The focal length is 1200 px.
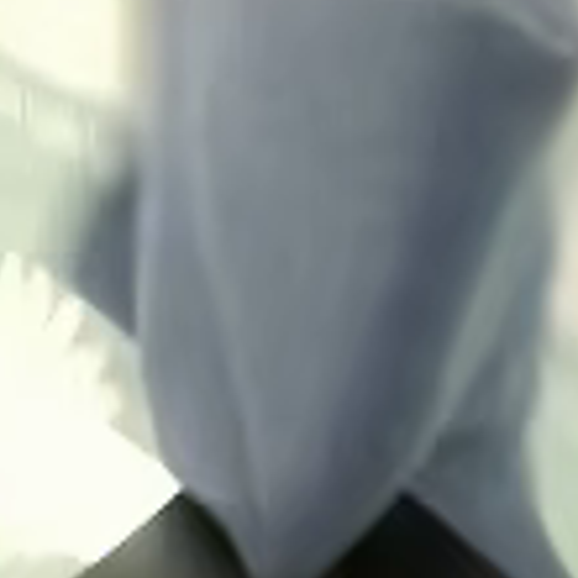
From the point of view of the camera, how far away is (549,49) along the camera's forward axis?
34.8 cm

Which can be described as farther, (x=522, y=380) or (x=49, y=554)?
(x=49, y=554)

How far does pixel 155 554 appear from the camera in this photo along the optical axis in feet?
0.482

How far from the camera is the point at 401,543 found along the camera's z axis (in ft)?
0.497

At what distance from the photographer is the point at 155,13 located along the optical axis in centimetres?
44.0

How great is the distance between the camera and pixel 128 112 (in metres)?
0.455

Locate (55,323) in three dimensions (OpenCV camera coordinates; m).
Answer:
(-0.096, 0.014, 0.496)

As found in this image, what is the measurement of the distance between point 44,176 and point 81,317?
0.060 m

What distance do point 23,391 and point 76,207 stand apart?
88 mm

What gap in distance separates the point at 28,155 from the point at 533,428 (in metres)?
0.237

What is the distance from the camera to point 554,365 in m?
0.370

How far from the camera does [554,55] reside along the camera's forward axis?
0.348 m

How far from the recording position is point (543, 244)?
362 mm

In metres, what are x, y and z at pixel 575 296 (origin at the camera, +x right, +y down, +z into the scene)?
(0.086, 0.002, 0.363)

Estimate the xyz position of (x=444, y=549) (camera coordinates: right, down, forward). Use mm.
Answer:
(19, 32, 150)

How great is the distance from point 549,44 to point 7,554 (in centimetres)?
32.9

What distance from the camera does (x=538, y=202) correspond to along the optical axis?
0.360m

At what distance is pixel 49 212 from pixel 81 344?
0.180ft

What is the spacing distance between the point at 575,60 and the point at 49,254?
237 millimetres

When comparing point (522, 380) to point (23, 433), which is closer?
point (522, 380)
